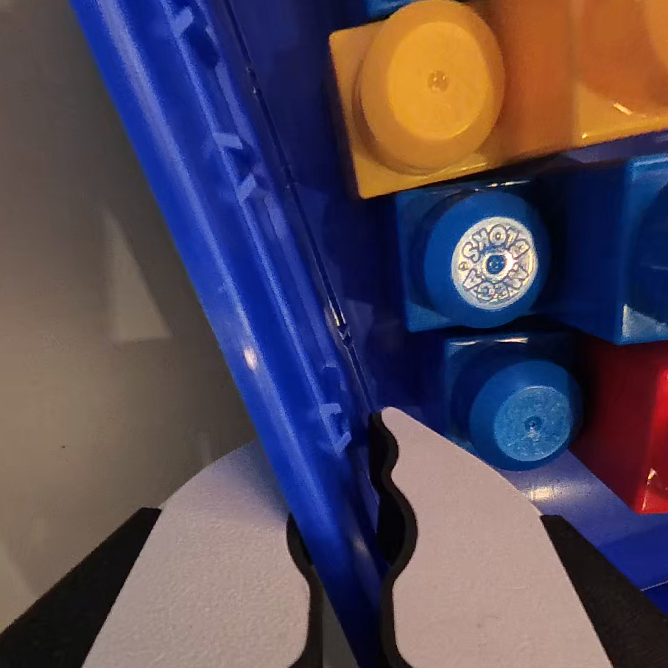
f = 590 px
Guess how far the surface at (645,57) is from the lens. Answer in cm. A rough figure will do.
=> Depth: 9 centimeters.
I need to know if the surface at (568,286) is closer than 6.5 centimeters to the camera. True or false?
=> False.
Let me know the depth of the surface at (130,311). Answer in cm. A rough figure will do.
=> Estimated at 18 centimeters.
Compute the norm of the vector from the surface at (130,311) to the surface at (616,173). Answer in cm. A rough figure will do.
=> Best guess: 13 centimeters.
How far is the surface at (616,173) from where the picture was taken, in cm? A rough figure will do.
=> Roughly 11 centimeters from the viewpoint.
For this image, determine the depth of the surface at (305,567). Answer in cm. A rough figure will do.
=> I'd estimate 9 centimeters.
